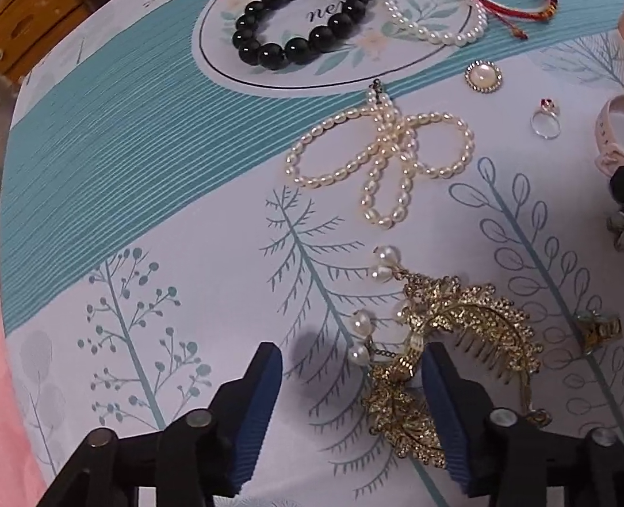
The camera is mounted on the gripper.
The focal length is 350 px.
1. When you look at this picture and think about how far things are from the camera, which would you say is nearer, the surface at (496, 6) or the gold rhinestone hair comb located at (471, 330)? Answer in a sentence.
In the depth comparison of the surface at (496, 6) and the gold rhinestone hair comb located at (471, 330), the closer one is the gold rhinestone hair comb located at (471, 330).
2. Distance, the gold rhinestone hair comb located at (471, 330) to the surface at (356, 210)? A rough figure will do. Answer in a sentence.
The direct distance between the gold rhinestone hair comb located at (471, 330) and the surface at (356, 210) works out to 69 mm.
3. If I'm looking through this camera, how far away is the surface at (538, 29)? A rough figure will do. Answer in a sentence.
The camera is separated from the surface at (538, 29) by 155 mm.
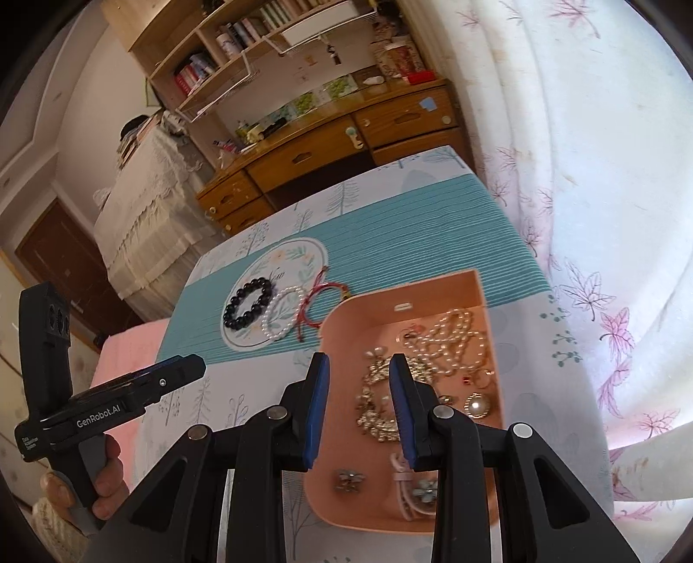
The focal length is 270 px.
4. When you look at this picture and think about how far things are from the camera, which would you say is nearer, the surface at (374, 73) or the surface at (526, 387)? Answer in a sentence.
In the depth comparison of the surface at (374, 73) and the surface at (526, 387), the closer one is the surface at (526, 387).
5. Distance, the round pearl brooch located at (477, 407) to the surface at (221, 92)? A rough figure will do. Answer in a sentence.
The direct distance between the round pearl brooch located at (477, 407) and the surface at (221, 92) works out to 1750 mm.
6. If I'm looking through this camera, how far away is the surface at (557, 173)? A rough figure will do. Answer in a sentence.
The camera is separated from the surface at (557, 173) by 222 mm.
